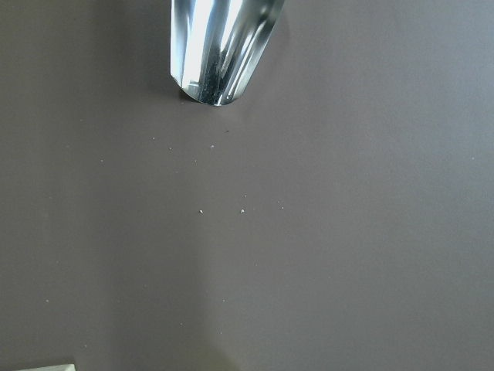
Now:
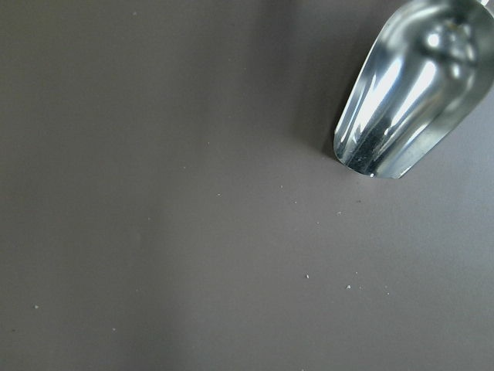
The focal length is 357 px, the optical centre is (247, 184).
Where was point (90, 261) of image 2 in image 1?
[14, 245]
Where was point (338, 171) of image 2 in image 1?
[199, 111]
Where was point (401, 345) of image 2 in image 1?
[313, 254]
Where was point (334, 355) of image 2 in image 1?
[250, 279]
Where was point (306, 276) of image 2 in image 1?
[200, 211]
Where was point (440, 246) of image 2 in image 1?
[318, 150]
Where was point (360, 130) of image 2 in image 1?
[198, 64]
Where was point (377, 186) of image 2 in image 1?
[239, 114]
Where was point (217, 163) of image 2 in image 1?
[93, 134]
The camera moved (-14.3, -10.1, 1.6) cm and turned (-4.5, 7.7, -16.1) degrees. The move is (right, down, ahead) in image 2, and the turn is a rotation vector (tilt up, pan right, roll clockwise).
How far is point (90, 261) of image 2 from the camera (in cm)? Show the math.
Match in image 1: (14, 245)
Lens distortion: small
With the camera's turn undone = (14, 245) rotated by (4.5, -7.7, 16.1) degrees = (-65, 141)
Disparity in x = -65 - 90 = -155 px
Pixels from centre = -65 - 247 = -312 px
Depth = (focal length × move right - pixels from centre × move ahead) / disparity = (357 × (-14.3) - (-312) × 1.6) / (-155) = (-5105.1 - (-499.2)) / (-155) = -4605.9 / (-155) = 29.7 cm
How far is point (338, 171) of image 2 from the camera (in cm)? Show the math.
Match in image 1: (199, 111)
Lens distortion: small
With the camera's turn undone = (199, 111) rotated by (4.5, -7.7, 16.1) degrees = (176, 62)
Disparity in x = 176 - 338 = -162 px
Pixels from centre = 176 - 247 = -71 px
Depth = (focal length × move right - pixels from centre × move ahead) / disparity = (357 × (-14.3) - (-71) × 1.6) / (-162) = (-5105.1 - (-113.6)) / (-162) = -4991.5 / (-162) = 30.8 cm
